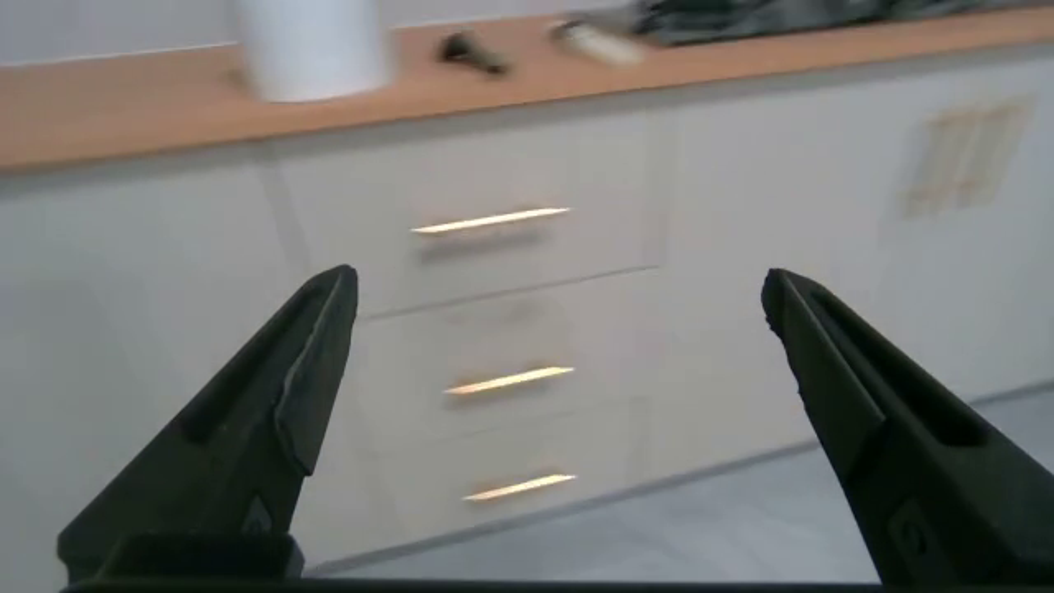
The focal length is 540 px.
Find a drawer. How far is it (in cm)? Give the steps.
Pixel: (473, 205)
Endpoints: (303, 231), (644, 183)
Size in pixels = sqrt((644 - 303)^2 + (231 - 183)^2) = 344 px
Real size: about 36.3 cm
Depth = focal length * real size / size in pixels = 540 * 36.3 / 344 = 57.0 cm
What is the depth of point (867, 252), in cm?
73.6
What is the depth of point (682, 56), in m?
0.558
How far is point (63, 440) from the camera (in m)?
0.608
